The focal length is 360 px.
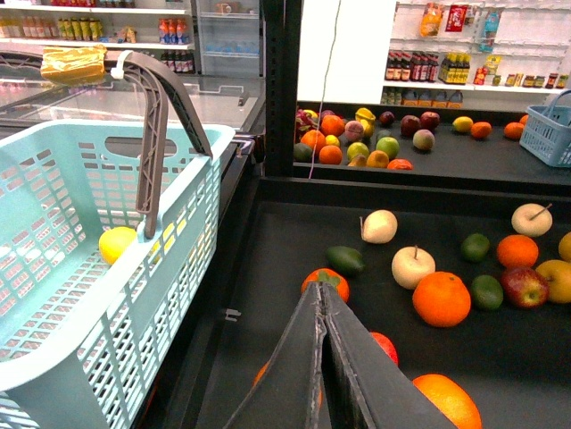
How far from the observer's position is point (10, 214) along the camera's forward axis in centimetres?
43.0

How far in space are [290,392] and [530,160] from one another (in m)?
1.570

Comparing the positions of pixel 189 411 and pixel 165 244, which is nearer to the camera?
pixel 165 244

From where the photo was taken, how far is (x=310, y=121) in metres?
1.432

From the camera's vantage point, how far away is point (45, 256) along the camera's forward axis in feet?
1.585

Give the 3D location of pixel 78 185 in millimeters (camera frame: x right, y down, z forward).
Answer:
(-310, -50, 531)

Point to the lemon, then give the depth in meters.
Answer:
(117, 244), 0.488 meters

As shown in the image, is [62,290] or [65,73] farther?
[62,290]

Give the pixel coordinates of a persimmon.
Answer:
[328, 278]

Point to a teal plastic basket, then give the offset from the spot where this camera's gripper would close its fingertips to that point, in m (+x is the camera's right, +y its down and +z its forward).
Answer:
(53,171), offset (-0.336, -0.088, 0.397)

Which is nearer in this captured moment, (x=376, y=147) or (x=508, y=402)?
(x=508, y=402)

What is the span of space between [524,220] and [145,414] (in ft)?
3.019

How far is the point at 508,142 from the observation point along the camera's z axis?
1.475 meters

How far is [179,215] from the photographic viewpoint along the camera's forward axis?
35.0 cm

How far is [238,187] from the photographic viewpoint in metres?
0.782

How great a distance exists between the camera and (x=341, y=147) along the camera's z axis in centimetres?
136.6

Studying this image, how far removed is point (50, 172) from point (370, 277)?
1.971 ft

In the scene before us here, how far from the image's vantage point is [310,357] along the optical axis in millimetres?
70

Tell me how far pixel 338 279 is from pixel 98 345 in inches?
18.37

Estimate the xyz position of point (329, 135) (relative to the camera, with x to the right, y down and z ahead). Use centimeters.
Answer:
(17.2, -31.9, 136.9)
